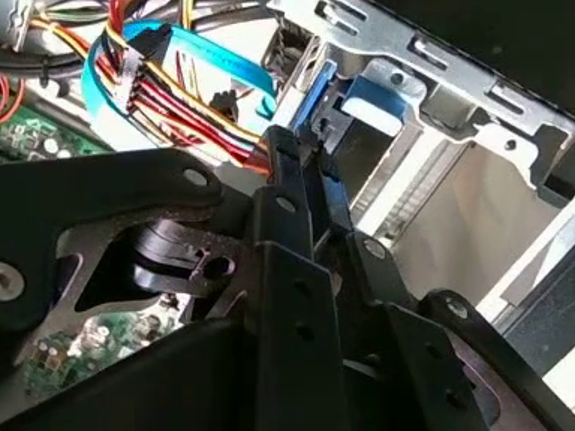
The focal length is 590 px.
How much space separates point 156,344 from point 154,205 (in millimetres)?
28

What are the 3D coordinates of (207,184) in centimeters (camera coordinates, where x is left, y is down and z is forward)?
(1.6, -0.6, 11.7)

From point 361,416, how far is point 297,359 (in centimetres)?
1.4

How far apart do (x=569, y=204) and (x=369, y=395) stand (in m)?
0.096

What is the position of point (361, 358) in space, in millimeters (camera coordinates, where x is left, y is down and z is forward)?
(-13, 25, 103)

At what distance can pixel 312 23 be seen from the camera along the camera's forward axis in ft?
0.466

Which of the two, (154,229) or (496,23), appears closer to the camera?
(154,229)

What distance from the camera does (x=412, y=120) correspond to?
0.538 ft

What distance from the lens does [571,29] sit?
13.3 centimetres

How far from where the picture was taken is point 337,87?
16.6 cm

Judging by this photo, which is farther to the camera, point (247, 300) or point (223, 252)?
point (223, 252)

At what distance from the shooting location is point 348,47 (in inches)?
5.67

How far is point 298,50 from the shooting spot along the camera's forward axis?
27.1 cm

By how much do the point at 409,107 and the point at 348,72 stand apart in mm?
19

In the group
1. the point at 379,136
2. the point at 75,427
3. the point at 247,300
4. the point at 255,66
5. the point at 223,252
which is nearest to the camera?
the point at 75,427

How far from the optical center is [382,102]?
0.156 metres

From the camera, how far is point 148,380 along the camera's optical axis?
73 mm

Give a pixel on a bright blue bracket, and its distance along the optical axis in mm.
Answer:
(363,101), 155 mm
